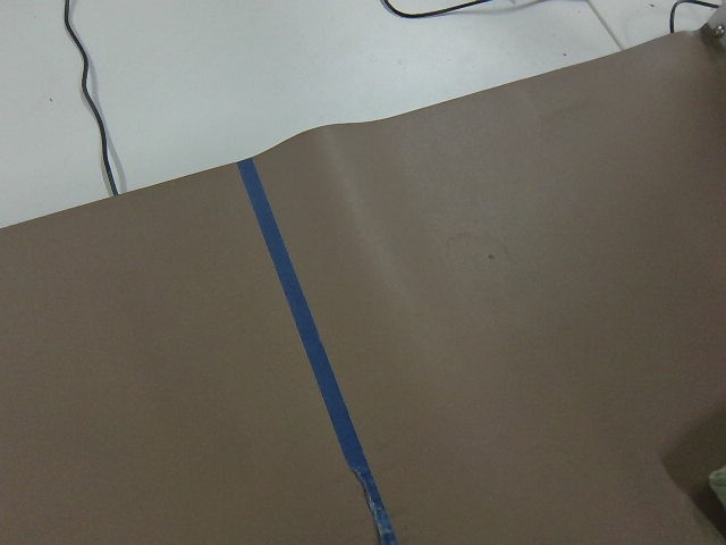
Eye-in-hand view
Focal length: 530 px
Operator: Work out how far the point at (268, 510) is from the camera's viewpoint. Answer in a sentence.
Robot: Looking through the camera, the point at (268, 510) is about 0.265 meters away.
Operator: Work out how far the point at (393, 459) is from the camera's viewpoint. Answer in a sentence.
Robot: Looking through the camera, the point at (393, 459) is about 0.278 meters away.
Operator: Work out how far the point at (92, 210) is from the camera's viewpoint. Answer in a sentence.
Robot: Looking through the camera, the point at (92, 210) is about 0.317 meters away.
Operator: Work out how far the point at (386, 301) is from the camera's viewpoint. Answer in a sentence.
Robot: Looking through the camera, the point at (386, 301) is about 0.309 meters away.
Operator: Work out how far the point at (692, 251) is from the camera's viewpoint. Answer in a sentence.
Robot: Looking through the camera, the point at (692, 251) is about 0.337 meters away.
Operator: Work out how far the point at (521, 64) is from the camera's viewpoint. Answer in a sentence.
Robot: Looking through the camera, the point at (521, 64) is about 0.522 meters away.
